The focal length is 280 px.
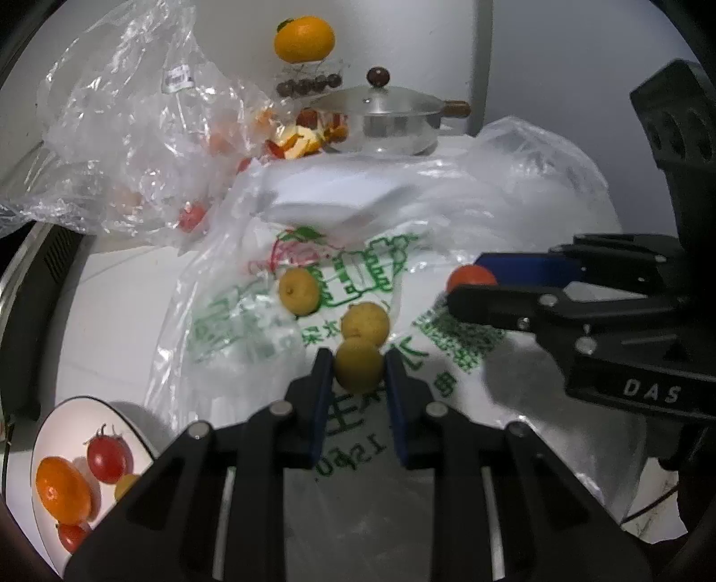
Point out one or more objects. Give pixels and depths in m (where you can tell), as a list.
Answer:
- yellow longan [358, 365]: 0.108 m
- printed plastic bag [268, 322]: 0.159 m
- white plate [53, 421]
- orange kumquat [62, 489]

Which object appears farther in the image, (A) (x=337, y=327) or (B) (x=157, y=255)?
(B) (x=157, y=255)

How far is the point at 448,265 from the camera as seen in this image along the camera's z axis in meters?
0.183

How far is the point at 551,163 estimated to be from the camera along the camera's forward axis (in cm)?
12.6

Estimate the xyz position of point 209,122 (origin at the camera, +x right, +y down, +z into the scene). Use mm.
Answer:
(-136, -154, 193)

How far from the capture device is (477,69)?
0.552m

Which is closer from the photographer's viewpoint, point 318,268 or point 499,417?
point 499,417

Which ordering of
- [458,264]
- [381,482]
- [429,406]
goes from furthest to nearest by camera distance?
1. [458,264]
2. [381,482]
3. [429,406]

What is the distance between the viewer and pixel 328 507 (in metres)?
0.094

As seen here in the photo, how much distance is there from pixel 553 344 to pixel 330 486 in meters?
0.109

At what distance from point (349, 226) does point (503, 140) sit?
108 mm

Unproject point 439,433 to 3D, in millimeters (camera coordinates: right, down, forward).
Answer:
(24, 42, 69)

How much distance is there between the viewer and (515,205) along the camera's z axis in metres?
0.139

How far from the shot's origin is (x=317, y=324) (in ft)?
0.520

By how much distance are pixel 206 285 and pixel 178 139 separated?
0.147 m

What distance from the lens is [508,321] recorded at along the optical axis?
0.318ft

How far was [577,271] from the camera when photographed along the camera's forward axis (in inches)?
4.06

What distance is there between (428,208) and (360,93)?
208 mm
